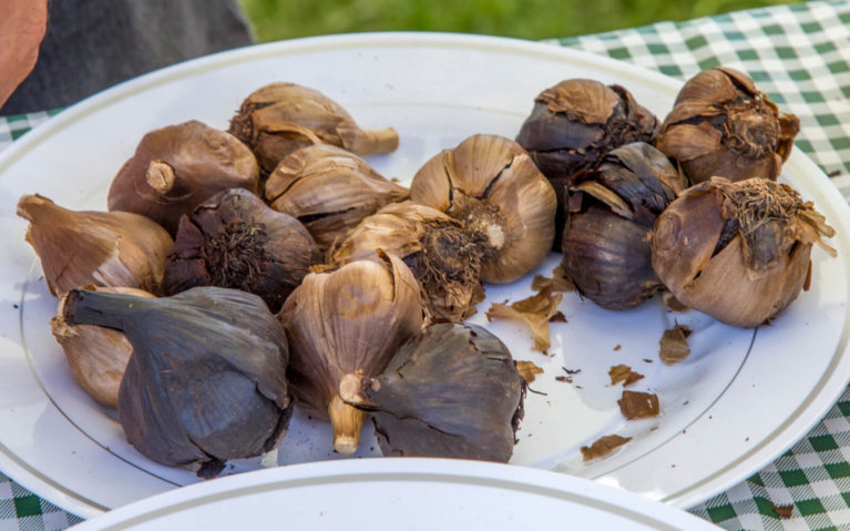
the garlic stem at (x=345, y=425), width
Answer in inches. 0.4in
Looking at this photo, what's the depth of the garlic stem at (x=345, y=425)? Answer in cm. 36.3cm
